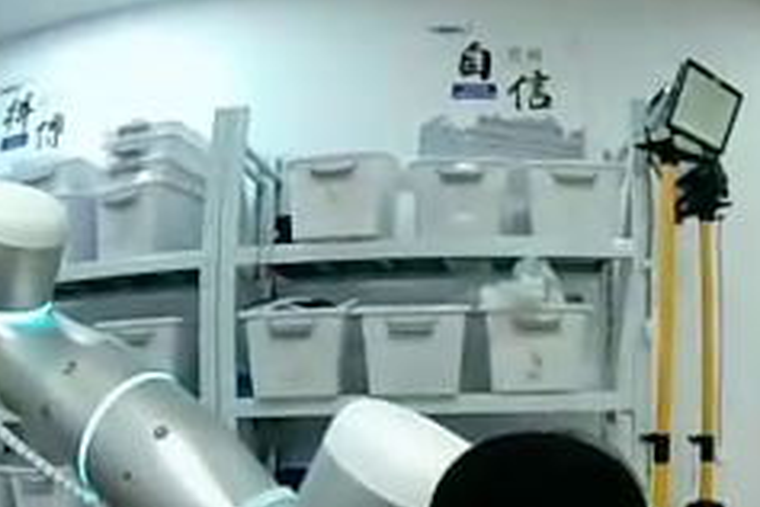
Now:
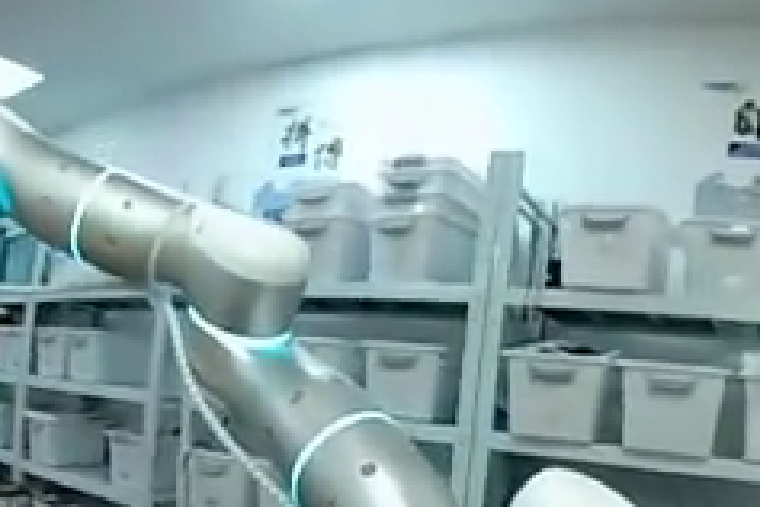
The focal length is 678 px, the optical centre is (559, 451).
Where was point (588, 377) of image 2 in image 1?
[327, 328]
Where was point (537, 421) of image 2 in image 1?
[280, 381]
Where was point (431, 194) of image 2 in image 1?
[155, 160]
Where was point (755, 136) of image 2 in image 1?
[479, 76]
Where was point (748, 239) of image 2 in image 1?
[477, 175]
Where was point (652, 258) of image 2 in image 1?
[382, 203]
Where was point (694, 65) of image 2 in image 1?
[416, 12]
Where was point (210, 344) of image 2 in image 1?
out of view
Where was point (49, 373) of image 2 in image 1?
out of view
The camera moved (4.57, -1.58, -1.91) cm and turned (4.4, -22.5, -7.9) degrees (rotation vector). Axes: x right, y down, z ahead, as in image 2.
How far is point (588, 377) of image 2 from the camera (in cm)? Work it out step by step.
Same point in image 1: (327, 328)
Lens distortion: too large to triangulate
Estimated depth ≈ 177.1 cm
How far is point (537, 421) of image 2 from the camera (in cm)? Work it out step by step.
Same point in image 1: (280, 381)
Lens distortion: too large to triangulate
Estimated depth ≈ 181.6 cm
